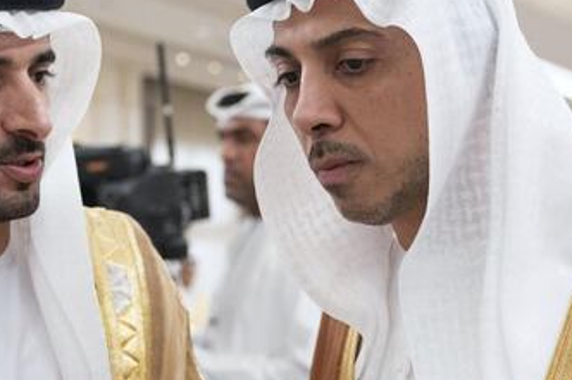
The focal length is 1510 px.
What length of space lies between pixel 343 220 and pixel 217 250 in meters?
12.4

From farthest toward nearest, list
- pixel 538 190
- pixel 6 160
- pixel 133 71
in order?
pixel 133 71 → pixel 6 160 → pixel 538 190

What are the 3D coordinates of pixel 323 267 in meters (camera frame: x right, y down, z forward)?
(0.05, 0.10, 1.95)

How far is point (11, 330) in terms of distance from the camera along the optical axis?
6.72 ft

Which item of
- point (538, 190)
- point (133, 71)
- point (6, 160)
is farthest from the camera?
point (133, 71)

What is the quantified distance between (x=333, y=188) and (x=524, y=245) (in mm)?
256

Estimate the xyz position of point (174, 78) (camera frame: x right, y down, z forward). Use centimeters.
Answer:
(-94, -95, 1287)

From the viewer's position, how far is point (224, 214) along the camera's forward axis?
15.3 metres

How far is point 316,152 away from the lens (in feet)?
5.88

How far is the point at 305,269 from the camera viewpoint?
1.97 m

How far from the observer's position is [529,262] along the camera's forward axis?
64.9 inches

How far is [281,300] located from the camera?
4406mm

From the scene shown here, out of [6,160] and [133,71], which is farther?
[133,71]

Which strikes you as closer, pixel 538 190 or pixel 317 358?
pixel 538 190

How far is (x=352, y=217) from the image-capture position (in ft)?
5.89

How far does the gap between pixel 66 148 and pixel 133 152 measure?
87.0 inches

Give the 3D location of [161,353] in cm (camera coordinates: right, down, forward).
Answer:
(-18, 23, 211)

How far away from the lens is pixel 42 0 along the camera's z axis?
2.07 meters

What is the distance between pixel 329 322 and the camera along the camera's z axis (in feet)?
6.65

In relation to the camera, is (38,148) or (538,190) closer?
(538,190)

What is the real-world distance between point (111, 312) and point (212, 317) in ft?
8.58

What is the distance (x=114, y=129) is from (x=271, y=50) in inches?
420

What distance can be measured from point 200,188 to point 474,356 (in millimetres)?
3417
